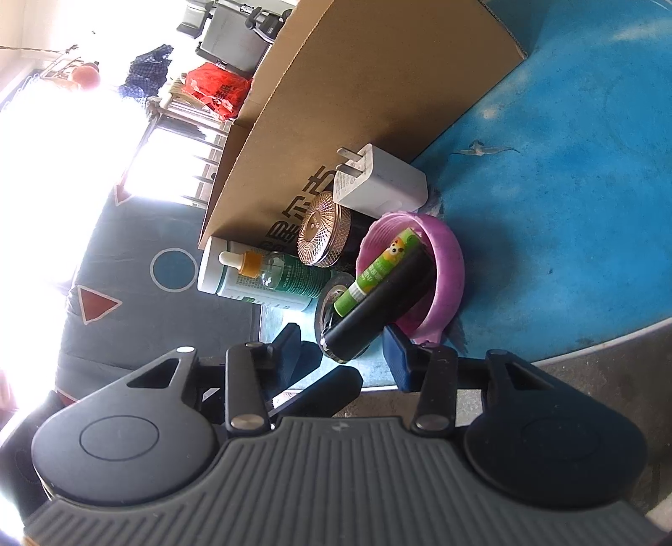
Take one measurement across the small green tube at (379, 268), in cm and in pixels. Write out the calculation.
Actual span ≈ 6.0 cm
Edge pixels: (336, 311), (415, 233)
Span in the image = √((415 - 336)² + (311 - 233)²) = 111 px
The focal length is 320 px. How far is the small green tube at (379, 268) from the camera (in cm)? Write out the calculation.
Depth = focal length × actual span / span in the image = 320 × 6.0 / 111 = 17.3 cm
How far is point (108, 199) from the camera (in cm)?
121.2
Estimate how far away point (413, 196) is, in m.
0.19
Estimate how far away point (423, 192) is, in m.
0.20
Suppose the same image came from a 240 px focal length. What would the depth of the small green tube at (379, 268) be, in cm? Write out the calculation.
Depth = focal length × actual span / span in the image = 240 × 6.0 / 111 = 13.0 cm
